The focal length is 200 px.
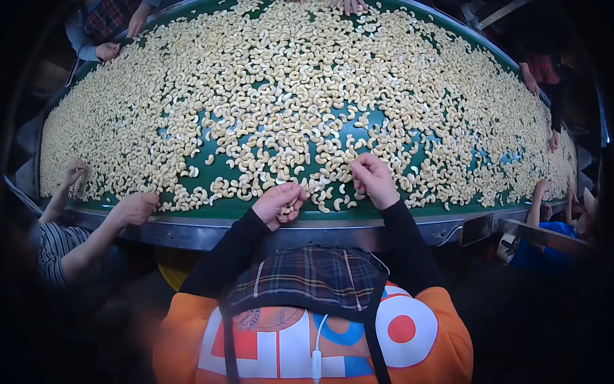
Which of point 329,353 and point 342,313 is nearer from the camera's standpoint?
point 329,353

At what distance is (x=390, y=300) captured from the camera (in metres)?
0.190

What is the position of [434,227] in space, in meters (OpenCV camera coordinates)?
(0.315, 0.088, 0.415)

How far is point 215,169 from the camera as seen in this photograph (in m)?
0.405

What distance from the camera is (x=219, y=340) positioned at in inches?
5.65

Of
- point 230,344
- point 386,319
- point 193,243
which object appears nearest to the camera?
point 230,344

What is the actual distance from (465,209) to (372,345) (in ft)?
1.617

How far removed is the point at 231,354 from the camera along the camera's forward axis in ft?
0.427

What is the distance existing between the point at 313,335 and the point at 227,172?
0.354 metres

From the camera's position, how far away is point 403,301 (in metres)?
0.187

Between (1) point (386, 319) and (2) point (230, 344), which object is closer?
(2) point (230, 344)

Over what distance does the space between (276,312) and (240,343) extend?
0.167ft

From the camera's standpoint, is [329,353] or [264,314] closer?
[329,353]

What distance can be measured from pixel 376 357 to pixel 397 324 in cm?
4.6

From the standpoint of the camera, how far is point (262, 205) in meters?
0.343

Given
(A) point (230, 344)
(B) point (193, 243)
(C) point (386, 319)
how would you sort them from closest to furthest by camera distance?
1. (A) point (230, 344)
2. (C) point (386, 319)
3. (B) point (193, 243)

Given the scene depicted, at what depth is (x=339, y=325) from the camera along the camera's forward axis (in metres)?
0.179

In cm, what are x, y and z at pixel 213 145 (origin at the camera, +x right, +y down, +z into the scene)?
(-20.9, -10.4, 40.3)

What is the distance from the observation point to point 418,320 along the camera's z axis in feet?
0.534

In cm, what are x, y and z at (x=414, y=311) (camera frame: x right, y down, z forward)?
(12.1, 13.5, 17.2)

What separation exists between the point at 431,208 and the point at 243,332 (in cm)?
48.5

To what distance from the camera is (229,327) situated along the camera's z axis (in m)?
0.157

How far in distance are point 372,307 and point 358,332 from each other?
3.2cm
